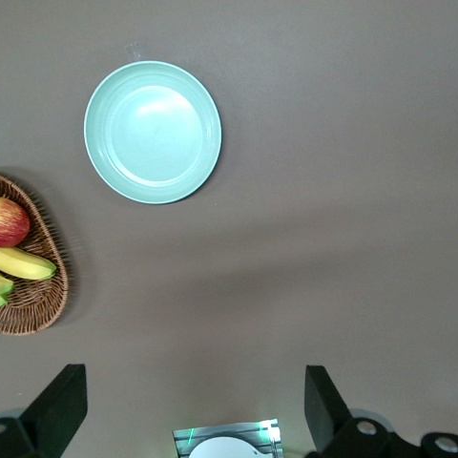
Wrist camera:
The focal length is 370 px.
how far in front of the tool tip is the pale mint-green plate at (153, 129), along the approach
approx. 39.4cm
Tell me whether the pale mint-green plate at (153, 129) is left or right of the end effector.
left
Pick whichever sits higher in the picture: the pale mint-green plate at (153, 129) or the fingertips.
the pale mint-green plate at (153, 129)
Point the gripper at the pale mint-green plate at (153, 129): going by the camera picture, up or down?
up
